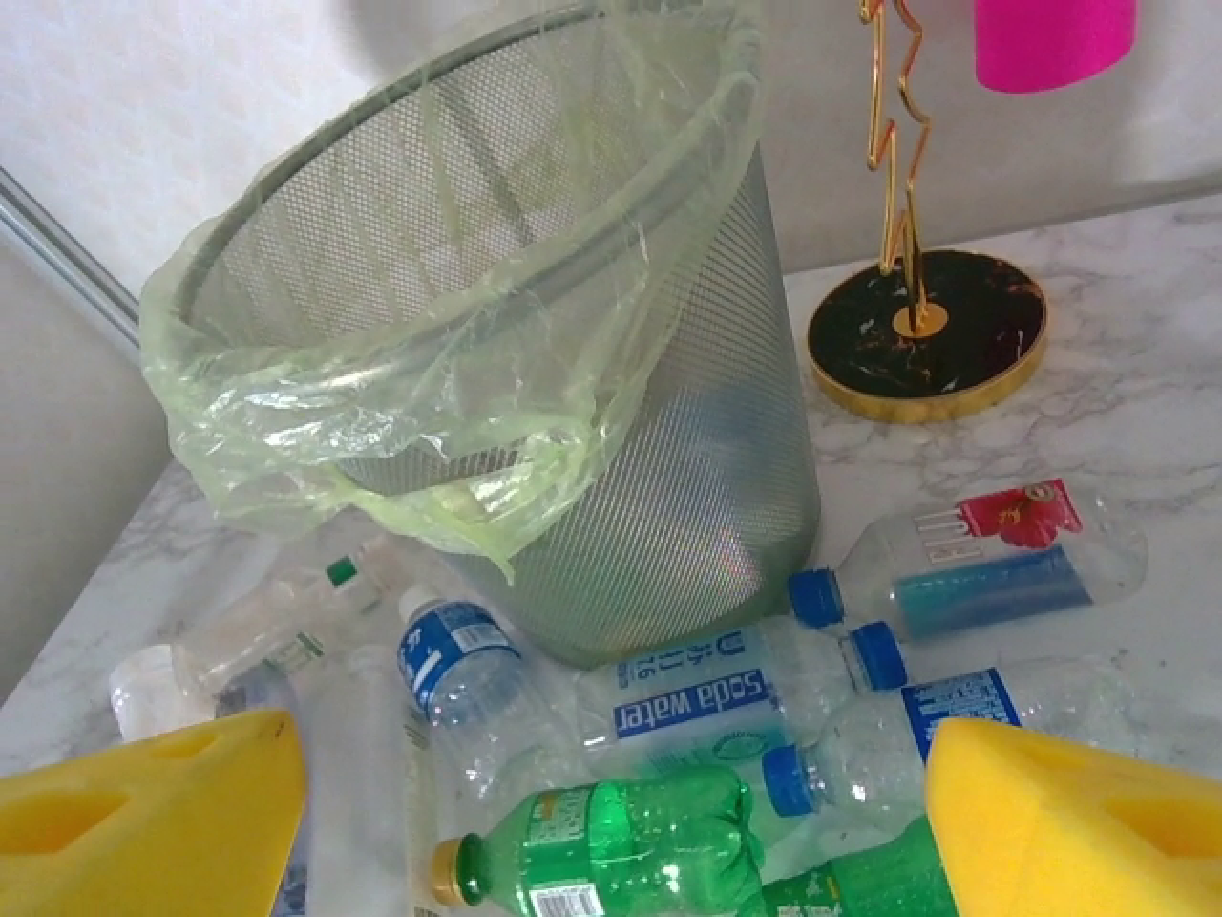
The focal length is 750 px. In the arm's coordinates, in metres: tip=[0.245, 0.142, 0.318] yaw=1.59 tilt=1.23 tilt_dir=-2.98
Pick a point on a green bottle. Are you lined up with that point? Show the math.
Green bottle: pixel (611, 851)
Going straight down, the gripper lands: below the image
Offset right in the image: about -0.097 m
Offset up in the image: about 0.068 m
Image right, in the arm's axes = (cos(yaw), sin(yaw)) = (cos(1.59), sin(1.59)) = (-0.019, 1.000)
Image up, in the arm's axes = (-sin(yaw), cos(yaw)) = (-1.000, -0.019)
Move = offset right * image right + offset up * image up = -0.097 * (-0.019, 1.000) + 0.068 * (-1.000, -0.019) = (-0.066, -0.098) m
Goal = tip + move = (0.245, 0.142) + (-0.066, -0.098) = (0.179, 0.044) m
Length of the move = sqrt((-0.066)^2 + (-0.098)^2) = 0.118 m
Lined up (within 0.02 m)? 0.118 >= 0.02, so no
